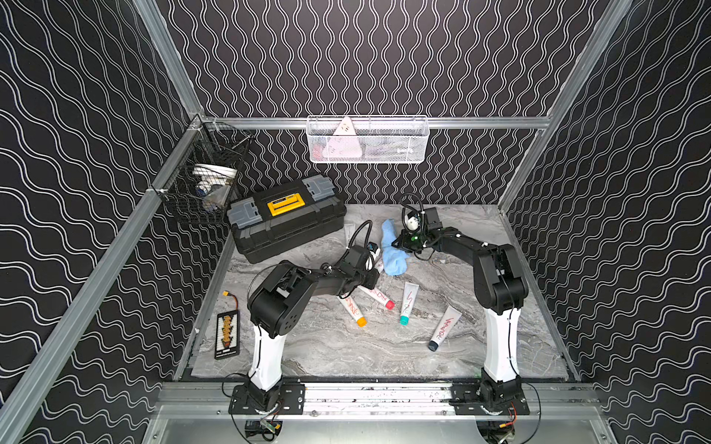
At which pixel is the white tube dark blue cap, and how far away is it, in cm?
(452, 315), 91.0 cm
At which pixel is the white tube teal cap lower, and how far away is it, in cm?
(410, 289), 96.2 cm
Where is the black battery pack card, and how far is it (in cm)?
(228, 346), 83.9 cm
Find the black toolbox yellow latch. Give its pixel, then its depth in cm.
(283, 219), 96.3 cm
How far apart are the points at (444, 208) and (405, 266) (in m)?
0.388
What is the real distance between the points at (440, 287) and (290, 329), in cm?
60.4
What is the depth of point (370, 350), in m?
0.845
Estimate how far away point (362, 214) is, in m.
1.199
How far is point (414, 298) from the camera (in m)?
0.942
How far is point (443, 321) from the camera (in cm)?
88.8
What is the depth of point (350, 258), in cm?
80.4
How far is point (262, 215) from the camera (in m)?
0.950
